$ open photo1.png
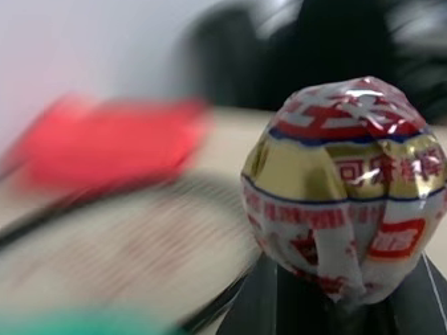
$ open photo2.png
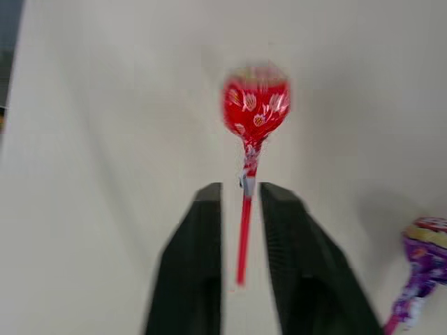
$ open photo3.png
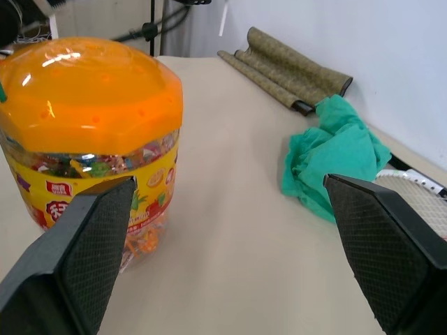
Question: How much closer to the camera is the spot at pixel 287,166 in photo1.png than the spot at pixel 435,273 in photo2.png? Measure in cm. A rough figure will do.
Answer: 6

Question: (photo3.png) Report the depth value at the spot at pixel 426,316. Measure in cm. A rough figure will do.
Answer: 6

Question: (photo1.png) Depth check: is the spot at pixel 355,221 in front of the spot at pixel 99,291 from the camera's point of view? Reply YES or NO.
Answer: YES

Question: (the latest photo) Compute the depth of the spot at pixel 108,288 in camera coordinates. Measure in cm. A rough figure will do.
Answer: 7

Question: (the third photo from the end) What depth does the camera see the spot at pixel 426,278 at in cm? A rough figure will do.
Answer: 7

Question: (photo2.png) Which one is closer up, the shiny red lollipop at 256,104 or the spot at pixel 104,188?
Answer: shiny red lollipop at 256,104

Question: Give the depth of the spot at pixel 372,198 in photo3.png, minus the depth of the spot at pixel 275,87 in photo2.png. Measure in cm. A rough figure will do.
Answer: -3

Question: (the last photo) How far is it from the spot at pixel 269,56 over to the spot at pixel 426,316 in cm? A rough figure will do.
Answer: 84

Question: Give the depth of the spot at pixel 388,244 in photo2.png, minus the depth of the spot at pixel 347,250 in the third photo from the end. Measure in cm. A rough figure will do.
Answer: 7

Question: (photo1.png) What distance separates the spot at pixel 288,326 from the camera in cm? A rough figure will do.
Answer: 6

